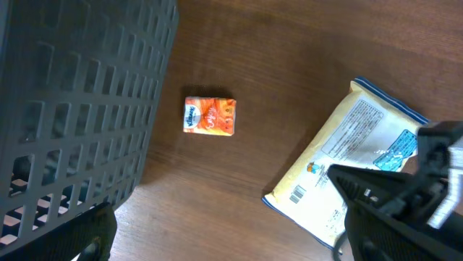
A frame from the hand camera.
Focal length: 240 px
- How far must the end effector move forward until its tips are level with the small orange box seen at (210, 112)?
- 24.9 cm.
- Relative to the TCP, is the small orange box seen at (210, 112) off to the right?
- No.
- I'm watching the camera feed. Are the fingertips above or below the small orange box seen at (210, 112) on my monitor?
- Below.
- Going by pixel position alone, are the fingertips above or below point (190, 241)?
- Above.
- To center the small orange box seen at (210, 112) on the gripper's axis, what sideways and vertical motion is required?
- Left: 3.2 cm, down: 5.4 cm.
